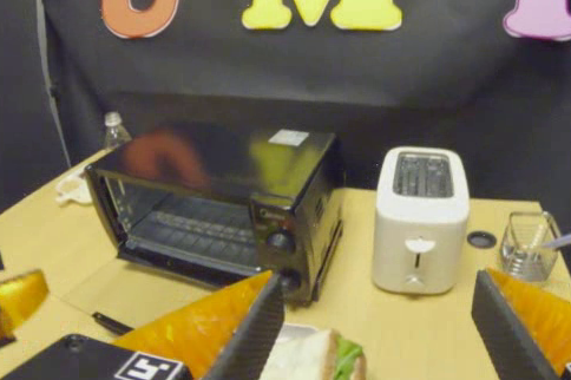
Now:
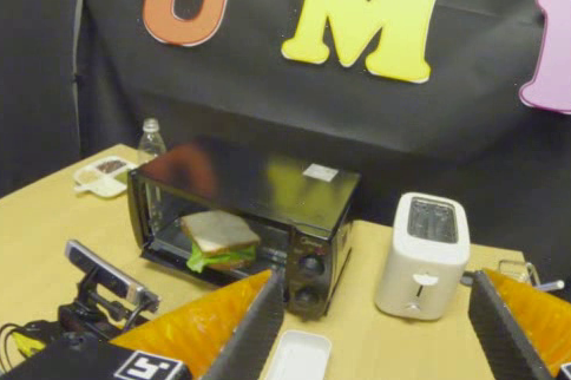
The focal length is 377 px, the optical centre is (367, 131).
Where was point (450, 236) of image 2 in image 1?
[446, 191]
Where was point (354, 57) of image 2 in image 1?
[318, 14]
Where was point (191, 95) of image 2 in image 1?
[162, 85]
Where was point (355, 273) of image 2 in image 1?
[347, 249]
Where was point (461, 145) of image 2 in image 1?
[451, 92]
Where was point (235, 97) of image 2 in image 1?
[204, 78]
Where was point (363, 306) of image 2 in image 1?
[360, 285]
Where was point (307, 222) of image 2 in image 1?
[270, 191]
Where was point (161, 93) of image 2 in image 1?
[132, 90]
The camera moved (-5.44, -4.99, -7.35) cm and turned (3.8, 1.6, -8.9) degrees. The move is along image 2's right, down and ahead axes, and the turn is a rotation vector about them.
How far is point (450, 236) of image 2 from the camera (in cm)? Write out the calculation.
Same point in image 1: (446, 191)
Lens distortion: too large to triangulate
Depth by eye ≈ 53.5 cm
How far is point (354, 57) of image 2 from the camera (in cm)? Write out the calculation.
Same point in image 1: (318, 14)
Lens distortion: too large to triangulate
Depth by eye ≈ 83.3 cm
